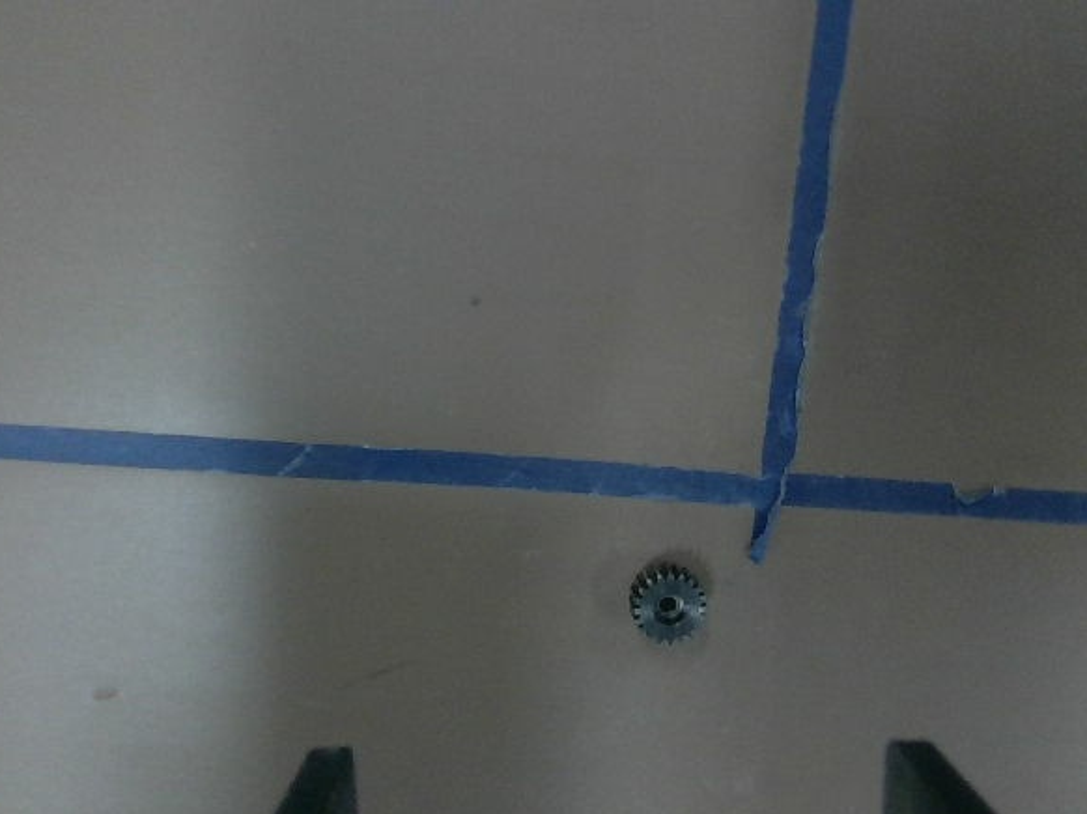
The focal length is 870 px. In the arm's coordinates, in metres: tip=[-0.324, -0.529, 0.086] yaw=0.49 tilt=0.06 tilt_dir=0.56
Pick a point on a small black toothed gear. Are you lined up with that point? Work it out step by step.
Small black toothed gear: at (667, 602)
Going straight down, the gripper lands at: (570, 607)
Error right in the picture ≈ 0.029 m
Error up in the picture ≈ 0.001 m
Picture right, in the arm's axes = (cos(yaw), sin(yaw)) = (cos(0.49), sin(0.49)) = (0.882, 0.471)
Picture up, in the arm's axes = (-sin(yaw), cos(yaw)) = (-0.471, 0.882)
Move = error right * picture right + error up * picture up = 0.029 * (0.882, 0.471) + 0.001 * (-0.471, 0.882) = (0.025, 0.015) m
Goal = tip + move = (-0.324, -0.529) + (0.025, 0.015) = (-0.299, -0.514) m
Distance to move = sqrt(0.025^2 + 0.015^2) = 0.029 m
Lined up (within 0.02 m)? 0.029 >= 0.02, so no
